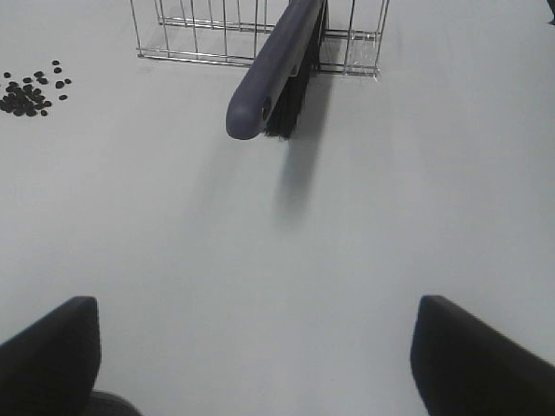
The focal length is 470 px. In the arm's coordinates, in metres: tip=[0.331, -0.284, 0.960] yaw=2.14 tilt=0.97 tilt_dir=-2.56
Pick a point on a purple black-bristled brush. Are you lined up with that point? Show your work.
Purple black-bristled brush: pixel (280, 65)
Going straight down, the gripper lands: below the image
Error right in the image ≈ 0.020 m
Error up in the image ≈ 0.257 m
Image right, in the arm's axes = (cos(yaw), sin(yaw)) = (cos(2.14), sin(2.14)) = (-0.539, 0.842)
Image up, in the arm's axes = (-sin(yaw), cos(yaw)) = (-0.842, -0.539)
Move = error right · image right + error up · image up = 0.020 · (-0.539, 0.842) + 0.257 · (-0.842, -0.539) = (-0.227, -0.122) m
Target = tip + move = (0.331, -0.284) + (-0.227, -0.122) = (0.104, -0.406) m
Length of the move = √((-0.227)² + (-0.122)²) = 0.258 m
Lined up (within 0.02 m)? 0.258 ≥ 0.02, so no
